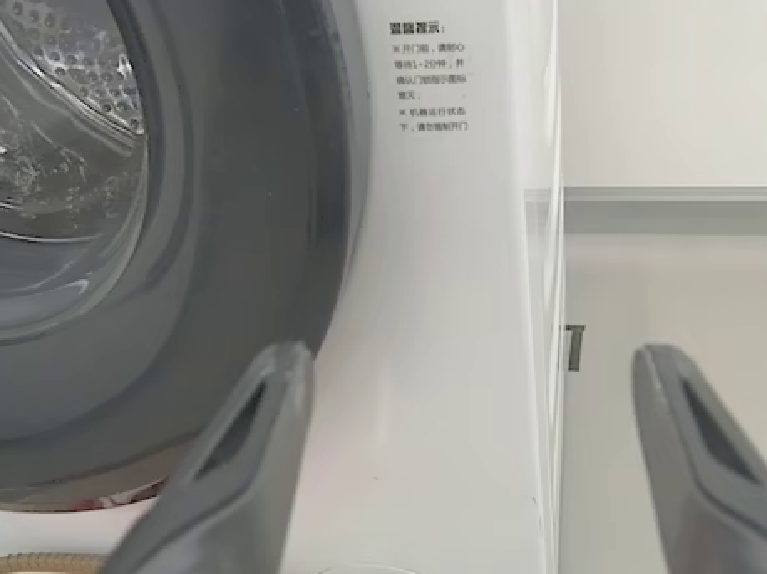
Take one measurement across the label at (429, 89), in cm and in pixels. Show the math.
Real size ≈ 4.5 cm
Edge pixels: (429, 20), (429, 136)
Size in pixels = 136 − 20 = 116 px
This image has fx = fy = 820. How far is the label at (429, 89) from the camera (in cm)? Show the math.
Depth = focal length × real size / size in pixels = 820 × 4.5 / 116 = 31.8 cm
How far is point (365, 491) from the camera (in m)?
0.474
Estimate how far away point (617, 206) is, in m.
1.188
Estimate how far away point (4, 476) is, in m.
0.440
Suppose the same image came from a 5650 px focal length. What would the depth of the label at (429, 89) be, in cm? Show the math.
Depth = focal length × real size / size in pixels = 5650 × 4.5 / 116 = 219.2 cm
